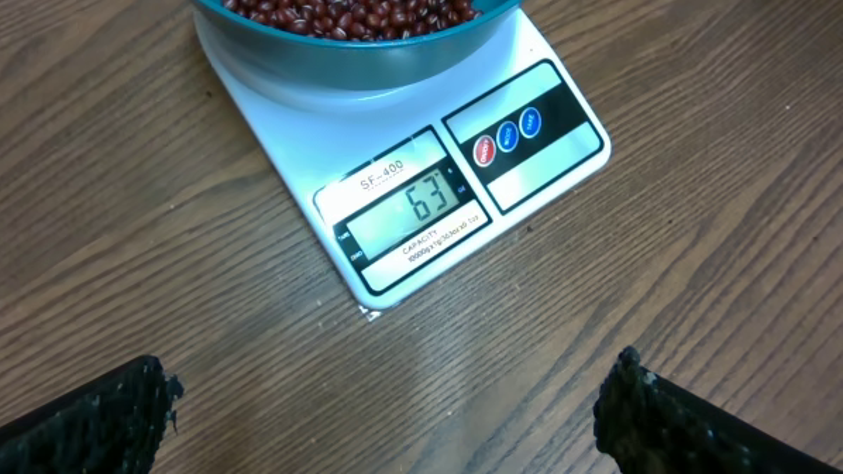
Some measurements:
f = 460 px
**Check which is nearer my gripper tips — the scale located at (533, 136) or the bowl located at (351, 62).**
bowl

